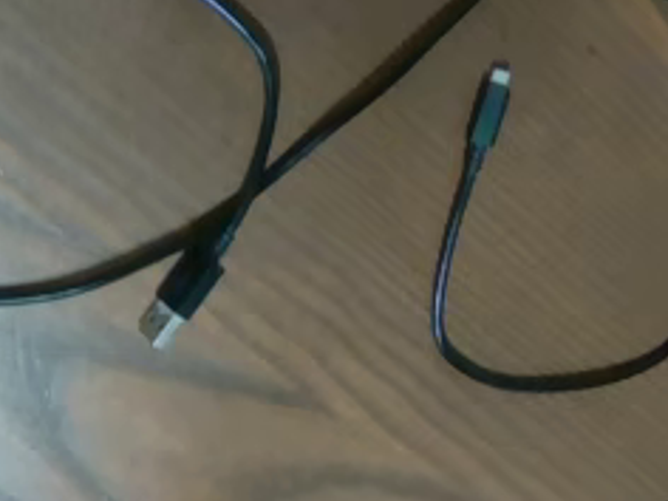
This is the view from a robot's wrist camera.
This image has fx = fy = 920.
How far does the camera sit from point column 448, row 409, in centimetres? ~35.2 centimetres
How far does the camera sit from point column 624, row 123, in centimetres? ~35.3 centimetres
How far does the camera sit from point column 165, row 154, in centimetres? ~29.2 centimetres
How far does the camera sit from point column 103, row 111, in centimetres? ~28.2 centimetres
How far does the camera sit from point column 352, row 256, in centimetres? ~32.4 centimetres
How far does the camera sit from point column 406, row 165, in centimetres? ~32.4 centimetres
